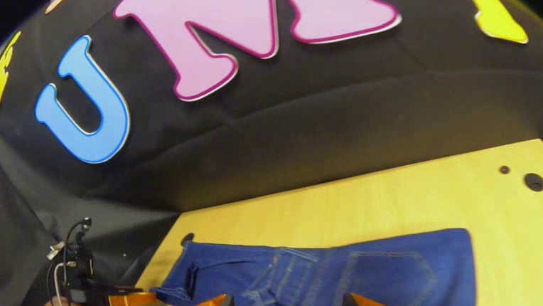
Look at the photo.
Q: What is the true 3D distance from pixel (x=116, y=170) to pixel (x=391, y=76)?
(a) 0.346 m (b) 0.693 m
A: b
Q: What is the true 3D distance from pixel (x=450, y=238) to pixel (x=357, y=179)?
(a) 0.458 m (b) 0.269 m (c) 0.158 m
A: b
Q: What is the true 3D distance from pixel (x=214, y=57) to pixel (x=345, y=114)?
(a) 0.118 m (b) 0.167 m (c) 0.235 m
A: c
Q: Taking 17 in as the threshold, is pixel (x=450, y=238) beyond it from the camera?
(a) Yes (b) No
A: b
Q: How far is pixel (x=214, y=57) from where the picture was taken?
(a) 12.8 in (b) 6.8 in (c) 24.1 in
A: a
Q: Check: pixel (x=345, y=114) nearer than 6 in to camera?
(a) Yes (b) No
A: b
